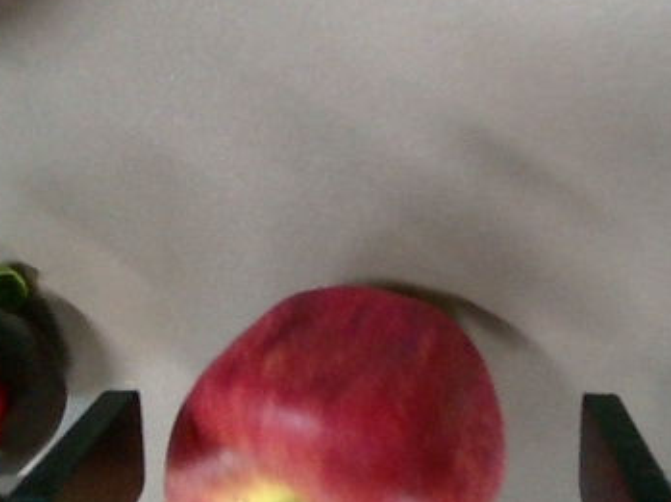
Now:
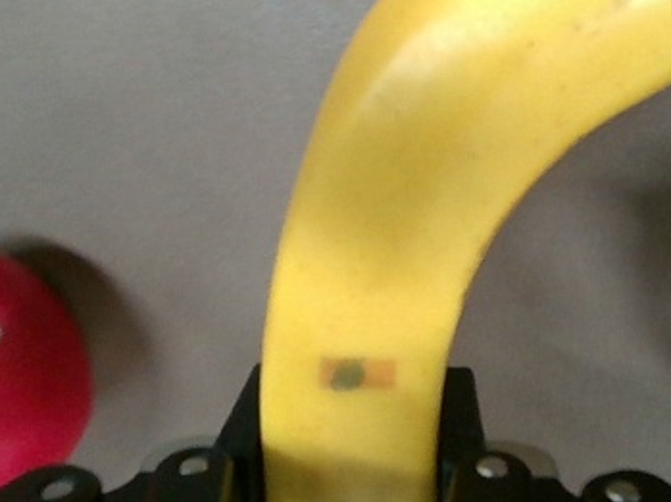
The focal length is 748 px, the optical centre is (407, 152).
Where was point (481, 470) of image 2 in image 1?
on the gripper
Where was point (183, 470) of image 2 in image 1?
on the gripper
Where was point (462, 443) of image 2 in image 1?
on the gripper
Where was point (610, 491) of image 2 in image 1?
on the gripper
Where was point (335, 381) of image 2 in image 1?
out of view
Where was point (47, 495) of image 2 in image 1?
on the gripper
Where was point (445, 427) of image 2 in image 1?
on the gripper
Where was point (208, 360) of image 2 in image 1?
out of view
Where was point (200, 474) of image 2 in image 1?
on the gripper
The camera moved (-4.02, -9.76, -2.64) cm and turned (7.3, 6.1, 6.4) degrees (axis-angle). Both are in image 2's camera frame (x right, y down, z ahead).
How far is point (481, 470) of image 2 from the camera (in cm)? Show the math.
Match in image 1: it moves with the camera, so can't triangulate
Estimated depth ≈ 11.8 cm
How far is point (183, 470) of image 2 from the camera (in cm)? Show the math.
Match in image 1: it moves with the camera, so can't triangulate
Estimated depth ≈ 11.7 cm
